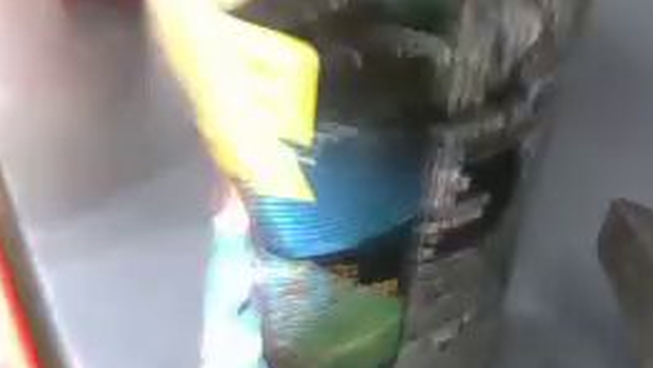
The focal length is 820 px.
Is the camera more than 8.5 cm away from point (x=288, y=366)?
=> Yes.
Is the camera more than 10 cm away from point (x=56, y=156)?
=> Yes.
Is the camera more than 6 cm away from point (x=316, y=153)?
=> Yes.
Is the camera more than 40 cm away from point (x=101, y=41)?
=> No.
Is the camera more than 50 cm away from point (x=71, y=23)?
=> No.
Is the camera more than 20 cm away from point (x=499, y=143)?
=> No.
